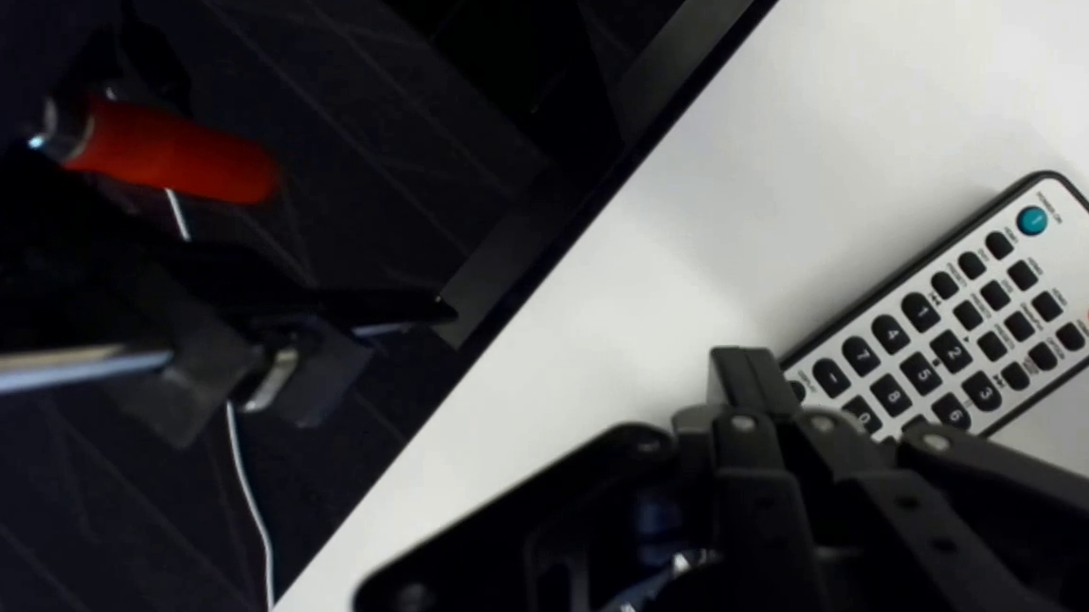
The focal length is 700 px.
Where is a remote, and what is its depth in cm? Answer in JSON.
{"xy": [1025, 294], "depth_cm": 19.9}
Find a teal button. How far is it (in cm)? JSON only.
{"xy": [1034, 218], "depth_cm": 19.7}
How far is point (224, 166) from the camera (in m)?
0.21
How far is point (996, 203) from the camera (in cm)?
20.4
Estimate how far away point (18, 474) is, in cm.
97.2
